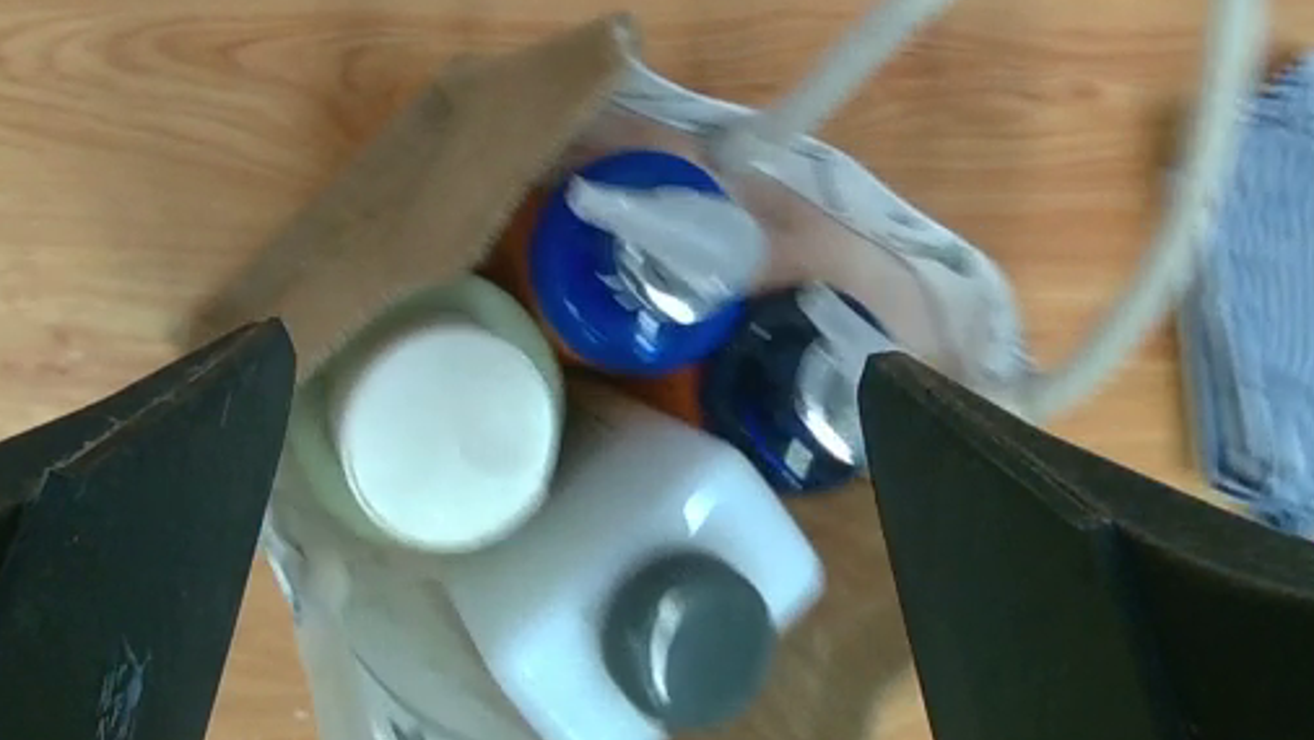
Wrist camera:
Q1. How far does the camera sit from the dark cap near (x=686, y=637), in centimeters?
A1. around 20.7 cm

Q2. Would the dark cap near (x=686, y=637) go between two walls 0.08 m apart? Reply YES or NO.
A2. YES

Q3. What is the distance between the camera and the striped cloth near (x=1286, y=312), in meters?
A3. around 0.472 m

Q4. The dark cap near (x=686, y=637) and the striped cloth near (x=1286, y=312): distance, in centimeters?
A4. around 41.1 cm

